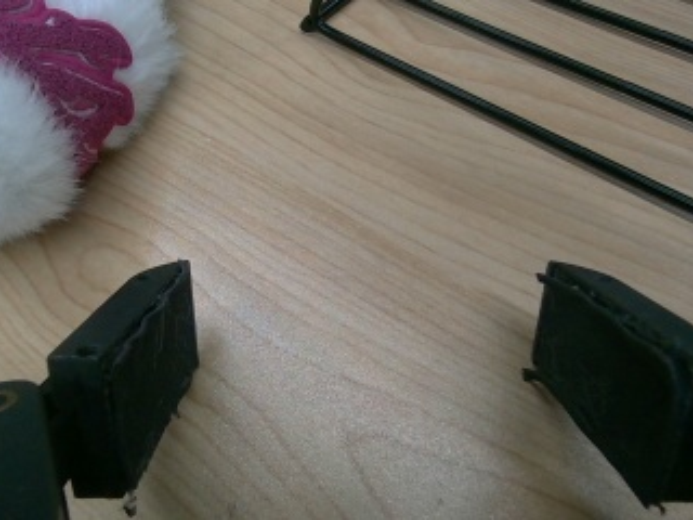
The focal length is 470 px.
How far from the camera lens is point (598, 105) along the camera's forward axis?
14.3 centimetres

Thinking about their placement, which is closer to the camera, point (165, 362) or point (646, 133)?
point (165, 362)

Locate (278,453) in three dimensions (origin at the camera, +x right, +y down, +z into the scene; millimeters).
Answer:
(-14, 39, 94)

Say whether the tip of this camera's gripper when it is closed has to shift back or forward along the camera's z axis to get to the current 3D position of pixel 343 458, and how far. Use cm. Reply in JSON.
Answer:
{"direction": "back", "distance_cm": 1.9}

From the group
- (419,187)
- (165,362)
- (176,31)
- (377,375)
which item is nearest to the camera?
(165,362)

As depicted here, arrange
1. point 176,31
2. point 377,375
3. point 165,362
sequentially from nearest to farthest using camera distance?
point 165,362, point 377,375, point 176,31

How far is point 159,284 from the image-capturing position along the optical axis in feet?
0.255

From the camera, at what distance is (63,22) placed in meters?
0.107

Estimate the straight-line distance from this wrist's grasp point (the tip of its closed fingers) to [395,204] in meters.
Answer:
0.025

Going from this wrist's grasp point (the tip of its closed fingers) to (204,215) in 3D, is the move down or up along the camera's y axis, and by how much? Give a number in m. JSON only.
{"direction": "up", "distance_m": 0.018}

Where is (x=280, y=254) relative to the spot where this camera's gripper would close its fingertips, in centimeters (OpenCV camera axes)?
(-2.0, -0.8, 0.3)

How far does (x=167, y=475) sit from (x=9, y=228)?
0.229ft

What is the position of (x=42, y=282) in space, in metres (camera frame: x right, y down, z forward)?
(-0.073, 0.005, 0.109)

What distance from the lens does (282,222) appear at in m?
0.120

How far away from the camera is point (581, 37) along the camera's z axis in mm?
158

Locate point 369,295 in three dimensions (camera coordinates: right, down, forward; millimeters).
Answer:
(5, 8, 111)

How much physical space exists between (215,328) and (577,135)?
0.113 m

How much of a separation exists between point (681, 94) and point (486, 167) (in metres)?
0.069

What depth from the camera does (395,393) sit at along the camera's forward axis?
100 mm

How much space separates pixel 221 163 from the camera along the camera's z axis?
0.423ft

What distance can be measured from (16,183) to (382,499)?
102 mm

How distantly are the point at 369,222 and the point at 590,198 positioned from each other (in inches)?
2.32

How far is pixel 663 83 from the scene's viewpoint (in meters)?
0.147

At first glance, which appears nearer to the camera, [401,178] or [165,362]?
[165,362]

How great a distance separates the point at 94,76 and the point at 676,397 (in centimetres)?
13.1

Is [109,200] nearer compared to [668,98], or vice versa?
[109,200]

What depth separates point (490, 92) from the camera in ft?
0.475
